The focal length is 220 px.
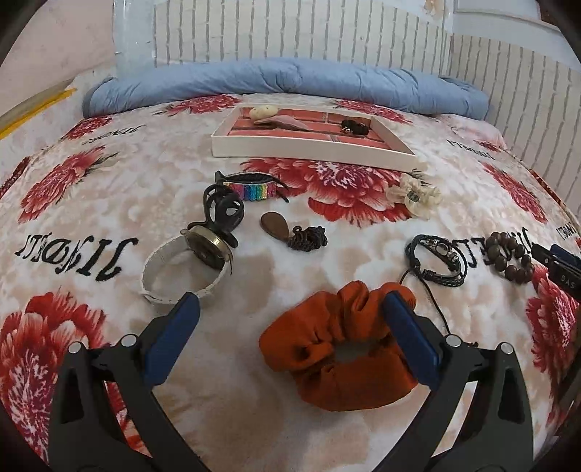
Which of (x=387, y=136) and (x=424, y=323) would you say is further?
(x=387, y=136)

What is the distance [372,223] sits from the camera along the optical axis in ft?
0.766

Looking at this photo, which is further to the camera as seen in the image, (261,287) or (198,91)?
(198,91)

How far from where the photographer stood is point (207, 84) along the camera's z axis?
0.670 metres

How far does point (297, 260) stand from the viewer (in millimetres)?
189

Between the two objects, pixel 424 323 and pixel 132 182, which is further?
pixel 132 182

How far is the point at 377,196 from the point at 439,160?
26.8cm

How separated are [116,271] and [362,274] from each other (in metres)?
0.220

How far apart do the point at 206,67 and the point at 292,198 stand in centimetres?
82.6

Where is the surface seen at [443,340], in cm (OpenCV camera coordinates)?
(5.8, 4.1, 6.3)

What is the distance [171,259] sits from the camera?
177 mm

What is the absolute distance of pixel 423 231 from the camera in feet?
0.758

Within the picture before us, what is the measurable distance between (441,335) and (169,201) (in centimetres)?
27.0

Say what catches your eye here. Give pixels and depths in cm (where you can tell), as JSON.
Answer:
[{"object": "watch", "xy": [189, 269], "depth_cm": 17.4}, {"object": "brown pendant", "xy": [280, 225], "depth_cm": 21.4}, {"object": "white tray", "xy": [312, 151], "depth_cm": 31.4}, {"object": "orange scrunchie", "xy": [338, 349]}, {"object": "rolled blue quilt", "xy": [287, 84], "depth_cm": 71.6}, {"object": "black cord bracelet", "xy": [438, 261]}]

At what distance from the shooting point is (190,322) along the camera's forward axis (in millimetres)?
92

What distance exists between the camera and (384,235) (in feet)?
0.722

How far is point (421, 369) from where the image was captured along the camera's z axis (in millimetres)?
62

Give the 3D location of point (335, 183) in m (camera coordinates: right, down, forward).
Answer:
(0.060, -0.063, 0.289)
